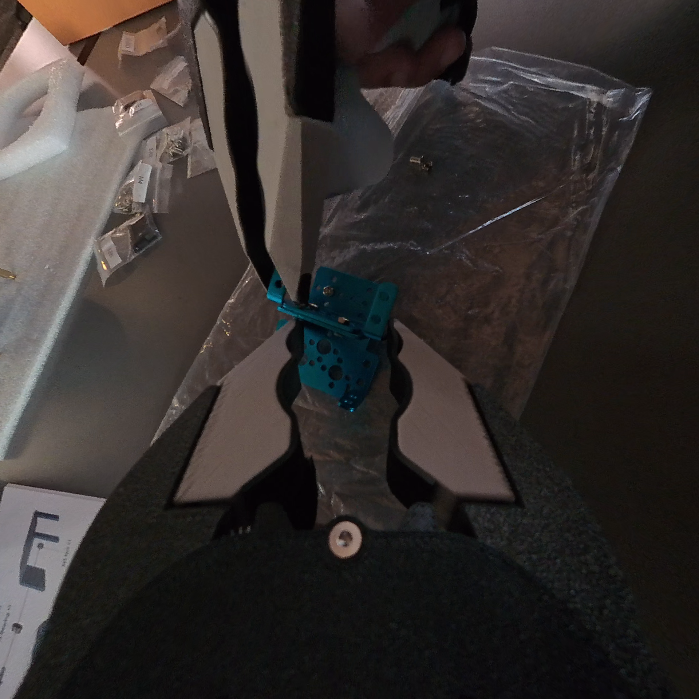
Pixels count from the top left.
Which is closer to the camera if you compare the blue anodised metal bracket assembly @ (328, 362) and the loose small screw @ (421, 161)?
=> blue anodised metal bracket assembly
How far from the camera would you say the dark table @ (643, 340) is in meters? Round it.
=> 0.13
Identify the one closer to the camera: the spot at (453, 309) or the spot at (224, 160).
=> spot at (224, 160)
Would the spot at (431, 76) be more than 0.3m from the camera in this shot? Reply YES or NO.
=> NO
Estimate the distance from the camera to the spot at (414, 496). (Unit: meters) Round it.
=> 0.07
